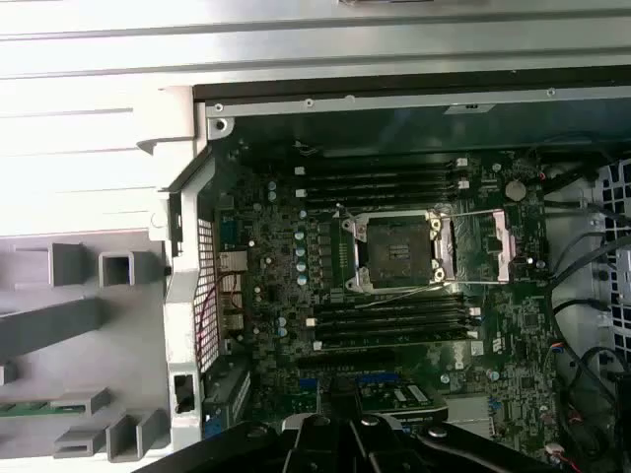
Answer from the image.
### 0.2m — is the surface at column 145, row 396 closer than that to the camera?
No

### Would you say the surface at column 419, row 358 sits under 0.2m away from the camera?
No

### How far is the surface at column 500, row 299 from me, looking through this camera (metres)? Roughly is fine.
About 0.37m

